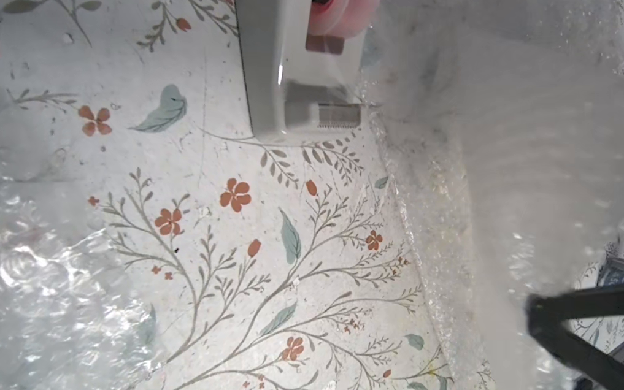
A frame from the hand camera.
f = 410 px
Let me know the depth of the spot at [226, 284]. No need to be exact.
From where the picture was taken, the spot at [226, 284] is about 0.23 metres away.
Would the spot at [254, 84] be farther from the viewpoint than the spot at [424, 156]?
No
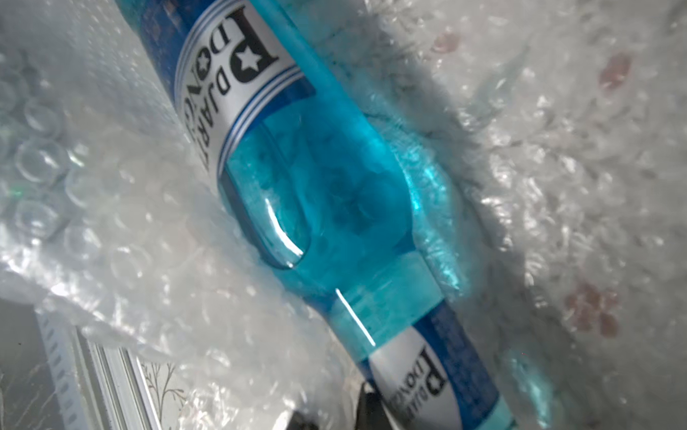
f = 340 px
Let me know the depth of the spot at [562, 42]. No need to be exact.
From where the picture was taken, the spot at [562, 42] is about 0.10 metres away.
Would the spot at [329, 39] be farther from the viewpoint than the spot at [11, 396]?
No
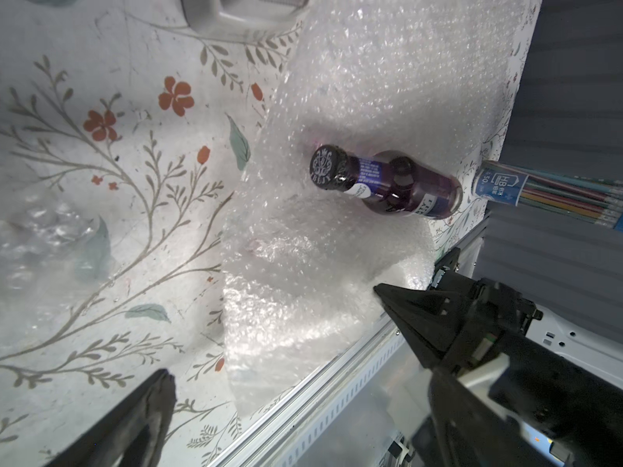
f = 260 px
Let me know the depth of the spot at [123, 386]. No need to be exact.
From where the picture was taken, the spot at [123, 386] is about 0.15 metres away.
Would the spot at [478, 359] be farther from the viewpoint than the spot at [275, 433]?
No
